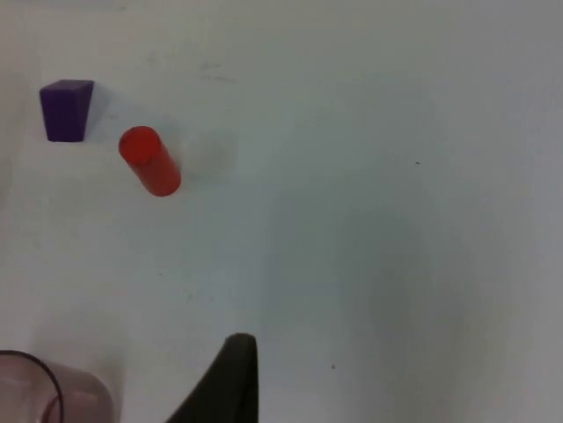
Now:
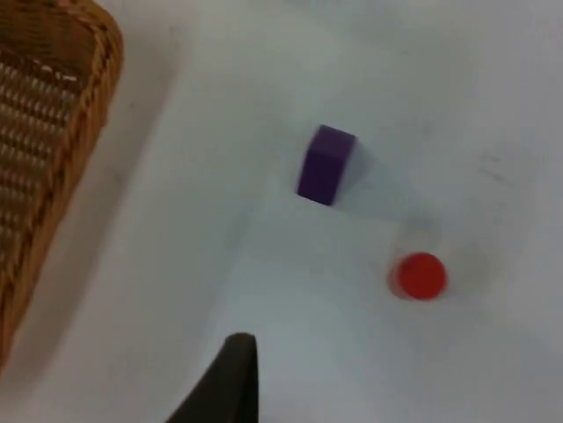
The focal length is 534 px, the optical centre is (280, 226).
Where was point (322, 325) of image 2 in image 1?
[93, 239]
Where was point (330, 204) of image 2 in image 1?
[81, 140]
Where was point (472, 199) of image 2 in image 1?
[203, 102]
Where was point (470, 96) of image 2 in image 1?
[183, 29]
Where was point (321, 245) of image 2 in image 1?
[80, 174]
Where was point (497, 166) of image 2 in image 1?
[217, 72]
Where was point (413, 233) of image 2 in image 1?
hidden
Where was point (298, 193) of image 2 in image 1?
[50, 139]
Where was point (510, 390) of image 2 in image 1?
[270, 237]
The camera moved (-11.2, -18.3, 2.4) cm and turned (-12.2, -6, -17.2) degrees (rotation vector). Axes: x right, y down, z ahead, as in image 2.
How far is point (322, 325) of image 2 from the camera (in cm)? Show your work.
In image 1: (93, 239)
Lens distortion: small
Without the rotation = (93, 239) rotated by (12.2, 6, 17.2) degrees = (170, 79)
Disparity in y = 79 − 325 = -246 px
Pixels from centre = 79 − 226 = -147 px
Depth = (focal length × move down − pixels from centre × move ahead) / disparity = (534 × (-18.3) − (-147) × 2.4) / (-246) = (-9772.2 − (-352.8)) / (-246) = -9419.4 / (-246) = 38.3 cm
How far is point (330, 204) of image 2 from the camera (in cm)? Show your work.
In image 1: (81, 140)
Lens distortion: small
Without the rotation = (81, 140) rotated by (12.2, 6, 17.2) degrees = (183, -27)
Disparity in y = -27 − 204 = -231 px
Pixels from centre = -27 − 226 = -253 px
Depth = (focal length × move down − pixels from centre × move ahead) / disparity = (534 × (-18.3) − (-253) × 2.4) / (-231) = (-9772.2 − (-607.2)) / (-231) = -9165 / (-231) = 39.7 cm
